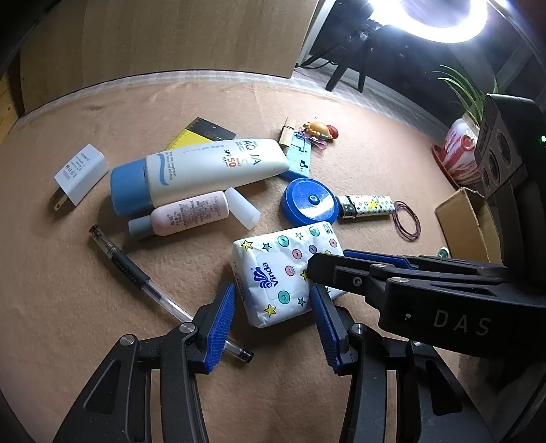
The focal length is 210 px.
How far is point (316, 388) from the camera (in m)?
0.121
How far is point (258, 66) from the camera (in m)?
0.278
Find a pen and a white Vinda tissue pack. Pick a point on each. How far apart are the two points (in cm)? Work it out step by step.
Pen: at (131, 269), depth ≈ 11.3 cm
White Vinda tissue pack: at (283, 269), depth ≈ 12.3 cm
Difference in the image plane ≈ 9.8 cm
Depth difference = 12.3 - 11.3 = 1.0 cm
Distance = √(difference in the image plane² + depth difference²) = √(9.8² + 1.0²) = 9.9 cm
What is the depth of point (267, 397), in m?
0.110
